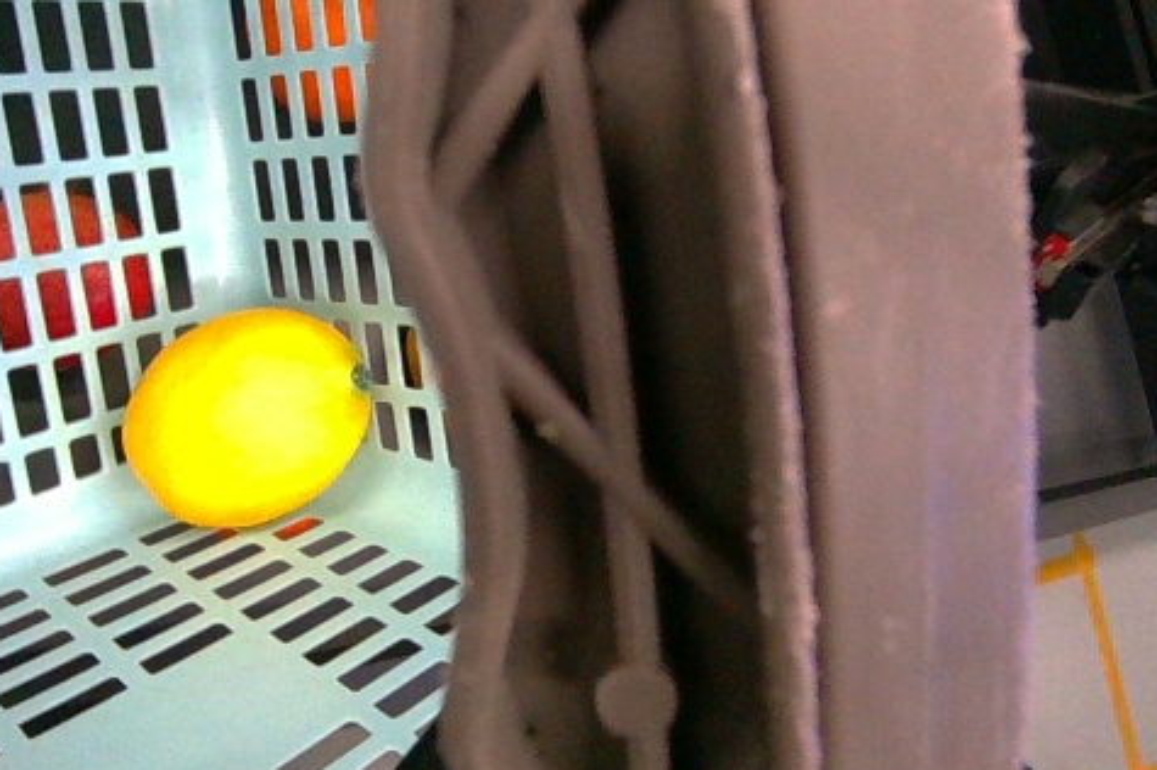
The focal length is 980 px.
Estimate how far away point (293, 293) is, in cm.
32.7
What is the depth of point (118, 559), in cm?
28.8
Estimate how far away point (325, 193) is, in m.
0.307
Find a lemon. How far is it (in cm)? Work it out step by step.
Pixel: (249, 413)
Edge pixels: (138, 472), (358, 362)
Apparent size = sqrt((358 - 138)^2 + (472 - 362)^2) = 246 px
Actual size: about 7.3 cm
Depth = focal length * actual size / apparent size = 980 * 7.3 / 246 = 29.1 cm
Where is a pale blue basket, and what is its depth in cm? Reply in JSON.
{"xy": [54, 681], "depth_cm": 25.0}
